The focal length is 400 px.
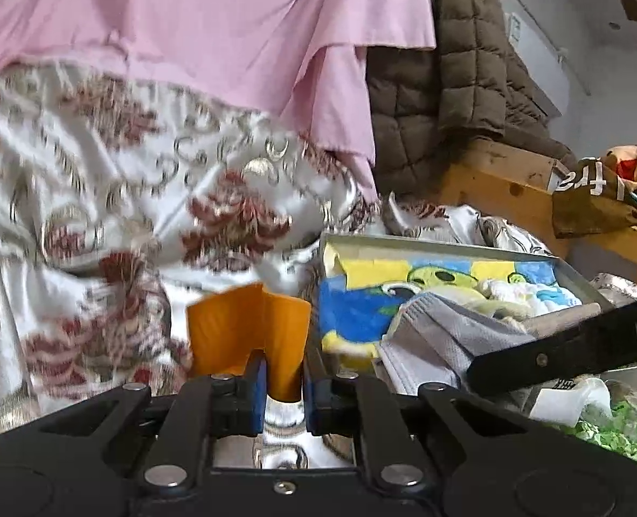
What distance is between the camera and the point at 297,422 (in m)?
0.225

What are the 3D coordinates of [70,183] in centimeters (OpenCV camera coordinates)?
(-24.4, -7.6, 34.1)

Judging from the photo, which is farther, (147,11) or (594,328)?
(147,11)

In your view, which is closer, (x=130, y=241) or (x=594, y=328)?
(x=594, y=328)

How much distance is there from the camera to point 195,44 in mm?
802

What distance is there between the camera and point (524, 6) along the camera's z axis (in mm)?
1637

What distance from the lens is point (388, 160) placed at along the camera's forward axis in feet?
2.634

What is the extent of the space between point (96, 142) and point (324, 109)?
1.537 feet

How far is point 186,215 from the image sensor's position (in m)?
0.389

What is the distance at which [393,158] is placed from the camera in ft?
2.626

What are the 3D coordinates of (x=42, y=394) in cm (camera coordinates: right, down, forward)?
(-11.9, 6.0, 13.8)

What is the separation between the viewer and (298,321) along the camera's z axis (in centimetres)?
14.1

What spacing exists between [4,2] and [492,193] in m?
1.068

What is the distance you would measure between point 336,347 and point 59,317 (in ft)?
0.621

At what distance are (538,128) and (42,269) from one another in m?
1.045

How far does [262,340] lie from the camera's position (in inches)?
5.53

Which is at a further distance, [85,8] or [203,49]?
[203,49]

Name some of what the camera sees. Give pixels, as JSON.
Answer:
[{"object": "orange band", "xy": [248, 328]}]
